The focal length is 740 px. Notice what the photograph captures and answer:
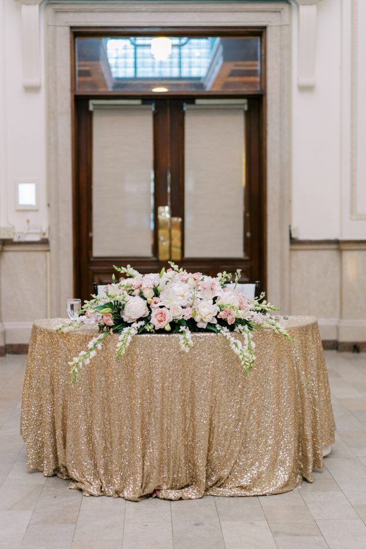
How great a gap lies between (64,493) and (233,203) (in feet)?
14.9

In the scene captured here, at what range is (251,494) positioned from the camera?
3.56 meters

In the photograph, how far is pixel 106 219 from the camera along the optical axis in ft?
24.9

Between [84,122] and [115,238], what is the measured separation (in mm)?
1213

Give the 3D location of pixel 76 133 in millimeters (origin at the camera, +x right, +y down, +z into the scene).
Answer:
(-1076, -1422, 7468)

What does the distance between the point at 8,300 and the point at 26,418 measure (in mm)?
3604

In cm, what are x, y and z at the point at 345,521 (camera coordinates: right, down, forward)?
(72, 108, 329)

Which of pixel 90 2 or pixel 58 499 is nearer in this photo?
pixel 58 499

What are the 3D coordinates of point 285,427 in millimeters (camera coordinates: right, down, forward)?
(506, 751, 3667)

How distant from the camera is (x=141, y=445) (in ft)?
11.5

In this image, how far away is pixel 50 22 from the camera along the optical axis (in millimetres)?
7124

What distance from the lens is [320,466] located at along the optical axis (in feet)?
12.7

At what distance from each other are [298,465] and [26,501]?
1.36 m

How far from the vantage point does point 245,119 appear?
24.8 feet

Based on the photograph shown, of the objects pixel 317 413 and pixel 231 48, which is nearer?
pixel 317 413

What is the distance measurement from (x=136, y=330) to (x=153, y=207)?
4223 millimetres

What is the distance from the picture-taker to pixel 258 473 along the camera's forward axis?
363cm

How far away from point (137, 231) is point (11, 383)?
224 centimetres

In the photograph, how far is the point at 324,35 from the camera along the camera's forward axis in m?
7.28

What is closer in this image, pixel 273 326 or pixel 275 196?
pixel 273 326

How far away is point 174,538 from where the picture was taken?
3.10 meters
